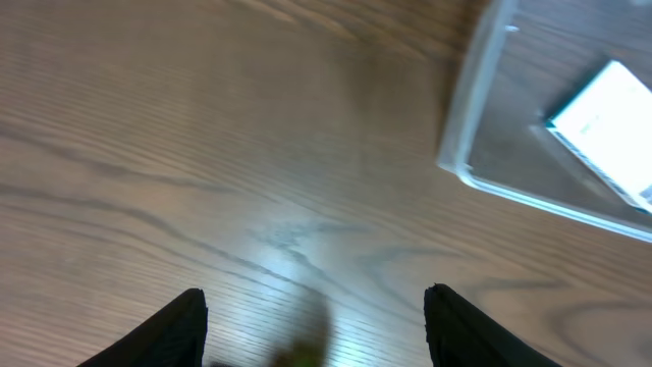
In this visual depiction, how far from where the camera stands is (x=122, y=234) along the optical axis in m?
0.35

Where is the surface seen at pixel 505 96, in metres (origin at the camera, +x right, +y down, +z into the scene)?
(0.178, -0.088, 0.329)

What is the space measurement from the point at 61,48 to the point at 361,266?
383mm

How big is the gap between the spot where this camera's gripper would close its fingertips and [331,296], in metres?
0.27

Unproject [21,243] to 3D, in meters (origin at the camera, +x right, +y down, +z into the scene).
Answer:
(-0.332, 0.064, 0.355)

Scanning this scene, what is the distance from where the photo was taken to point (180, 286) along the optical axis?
1.163 ft

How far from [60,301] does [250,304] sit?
0.21 m

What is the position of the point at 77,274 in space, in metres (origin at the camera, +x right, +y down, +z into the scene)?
(-0.273, 0.098, 0.356)

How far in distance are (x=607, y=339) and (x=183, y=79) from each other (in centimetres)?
52.0

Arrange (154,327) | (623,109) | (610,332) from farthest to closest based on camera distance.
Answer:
(610,332), (623,109), (154,327)

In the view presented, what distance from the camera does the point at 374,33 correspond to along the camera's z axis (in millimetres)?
328

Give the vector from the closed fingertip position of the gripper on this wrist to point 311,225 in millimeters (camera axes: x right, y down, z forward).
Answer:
(-17, 9, 250)

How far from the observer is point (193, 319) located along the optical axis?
0.08 m

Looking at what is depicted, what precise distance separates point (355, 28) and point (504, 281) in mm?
303

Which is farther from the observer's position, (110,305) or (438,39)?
(110,305)

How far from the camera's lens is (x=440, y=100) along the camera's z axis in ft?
1.09

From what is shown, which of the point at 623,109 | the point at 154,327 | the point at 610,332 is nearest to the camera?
the point at 154,327

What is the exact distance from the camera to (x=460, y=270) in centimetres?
34.5

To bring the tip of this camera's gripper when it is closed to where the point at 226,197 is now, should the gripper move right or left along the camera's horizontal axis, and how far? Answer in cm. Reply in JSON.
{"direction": "left", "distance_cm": 10.5}

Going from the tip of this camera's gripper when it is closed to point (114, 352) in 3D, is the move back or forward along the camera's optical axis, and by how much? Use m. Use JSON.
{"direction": "back", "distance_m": 0.035}

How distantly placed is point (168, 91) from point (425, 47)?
0.26m

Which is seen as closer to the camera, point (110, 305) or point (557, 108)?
point (557, 108)

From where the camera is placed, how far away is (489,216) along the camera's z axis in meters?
0.34

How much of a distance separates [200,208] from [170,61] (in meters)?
0.15

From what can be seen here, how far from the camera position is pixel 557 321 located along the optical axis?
34.6 cm

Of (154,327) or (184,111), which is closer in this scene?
(154,327)

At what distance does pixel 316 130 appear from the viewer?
33.8cm
